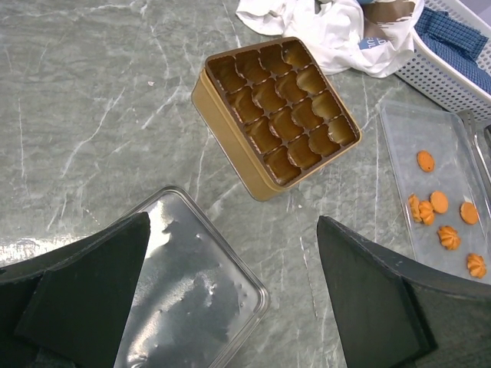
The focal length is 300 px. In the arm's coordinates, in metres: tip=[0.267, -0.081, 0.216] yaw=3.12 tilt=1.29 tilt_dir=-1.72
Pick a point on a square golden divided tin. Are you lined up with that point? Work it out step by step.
Square golden divided tin: pixel (278, 119)
Going straight down, the gripper lands at: (162, 265)
Gap right in the image ~ 0.123 m
Gap up in the image ~ 0.192 m
Image right, in the arm's axes = (cos(yaw), sin(yaw)) = (cos(3.12), sin(3.12)) = (-1.000, 0.022)
Image up, in the arm's axes = (-sin(yaw), cos(yaw)) = (-0.022, -1.000)
Move = gap right * image right + gap up * image up = 0.123 * (-1.000, 0.022) + 0.192 * (-0.022, -1.000) = (-0.127, -0.189) m
Goal = tip + move = (0.267, -0.081) + (-0.127, -0.189) = (0.140, -0.270) m
Distance to move = sqrt((-0.127)**2 + (-0.189)**2) = 0.228 m
Lined up (within 0.02 m)? 0.228 >= 0.02, so no
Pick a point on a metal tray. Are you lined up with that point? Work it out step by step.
Metal tray: pixel (200, 300)
Going straight down, the gripper lands at: (162, 265)
Gap right in the image ~ 0.046 m
Gap up in the image ~ -0.035 m
Image right, in the arm's axes = (cos(yaw), sin(yaw)) = (cos(3.12), sin(3.12)) = (-1.000, 0.022)
Image up, in the arm's axes = (-sin(yaw), cos(yaw)) = (-0.022, -1.000)
Move = gap right * image right + gap up * image up = 0.046 * (-1.000, 0.022) + (-0.035) * (-0.022, -1.000) = (-0.045, 0.036) m
Goal = tip + move = (0.267, -0.081) + (-0.045, 0.036) = (0.222, -0.045) m
Distance to move = sqrt((-0.045)**2 + 0.036**2) = 0.058 m
Lined up (within 0.02 m)? 0.058 >= 0.02, so no
